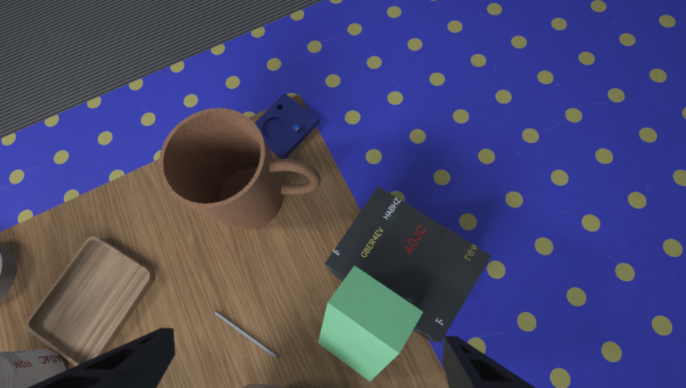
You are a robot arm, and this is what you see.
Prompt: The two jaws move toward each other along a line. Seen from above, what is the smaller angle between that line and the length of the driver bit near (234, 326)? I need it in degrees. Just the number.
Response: 31

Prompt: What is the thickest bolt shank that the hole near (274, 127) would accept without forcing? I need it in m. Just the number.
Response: 0.03

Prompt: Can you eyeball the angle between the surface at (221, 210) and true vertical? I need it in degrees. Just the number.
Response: 1

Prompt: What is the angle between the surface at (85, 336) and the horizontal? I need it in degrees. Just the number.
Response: 0

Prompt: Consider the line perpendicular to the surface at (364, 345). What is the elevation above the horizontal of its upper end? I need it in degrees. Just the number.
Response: 18

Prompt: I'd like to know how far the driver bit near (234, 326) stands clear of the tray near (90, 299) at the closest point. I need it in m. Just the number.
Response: 0.07

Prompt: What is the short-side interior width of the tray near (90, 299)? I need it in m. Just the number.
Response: 0.08

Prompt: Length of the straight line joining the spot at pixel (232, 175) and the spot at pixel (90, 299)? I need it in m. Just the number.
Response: 0.19

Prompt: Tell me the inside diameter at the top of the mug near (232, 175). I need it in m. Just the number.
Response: 0.08

